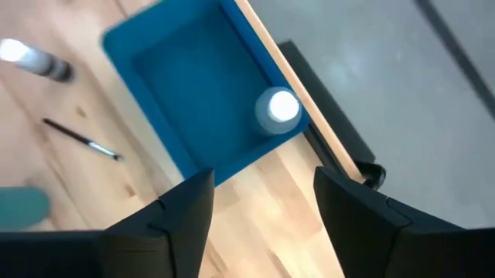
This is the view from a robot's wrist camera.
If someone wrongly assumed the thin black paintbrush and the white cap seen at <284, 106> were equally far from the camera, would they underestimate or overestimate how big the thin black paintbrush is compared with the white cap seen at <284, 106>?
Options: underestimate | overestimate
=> underestimate
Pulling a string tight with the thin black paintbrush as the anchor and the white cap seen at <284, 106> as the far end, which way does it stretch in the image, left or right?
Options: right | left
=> right
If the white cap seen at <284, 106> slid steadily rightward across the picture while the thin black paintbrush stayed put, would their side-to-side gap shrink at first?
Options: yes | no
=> no
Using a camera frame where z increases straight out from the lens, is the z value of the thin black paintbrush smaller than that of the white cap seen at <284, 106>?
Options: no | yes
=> no
